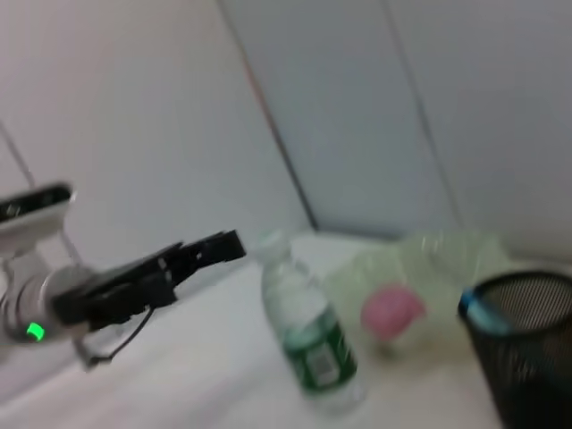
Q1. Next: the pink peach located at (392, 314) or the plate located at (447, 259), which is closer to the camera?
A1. The pink peach

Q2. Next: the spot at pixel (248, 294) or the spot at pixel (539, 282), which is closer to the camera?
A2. The spot at pixel (539, 282)

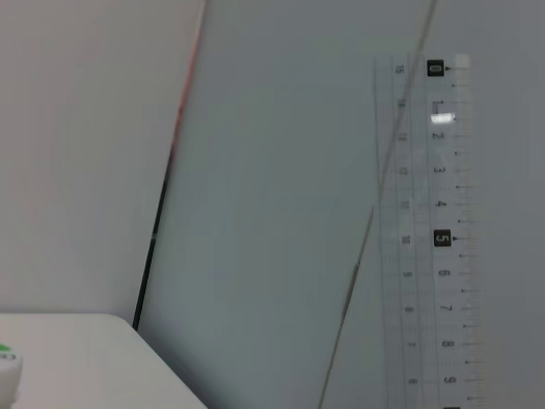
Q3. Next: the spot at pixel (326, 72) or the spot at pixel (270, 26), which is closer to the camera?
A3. The spot at pixel (326, 72)

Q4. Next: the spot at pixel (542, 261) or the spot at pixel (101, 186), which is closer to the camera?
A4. The spot at pixel (542, 261)

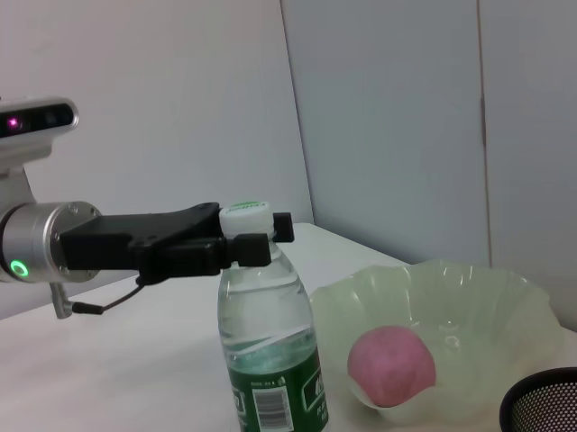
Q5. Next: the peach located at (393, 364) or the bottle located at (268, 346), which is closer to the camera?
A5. The bottle

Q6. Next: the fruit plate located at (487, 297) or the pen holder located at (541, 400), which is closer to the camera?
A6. The pen holder

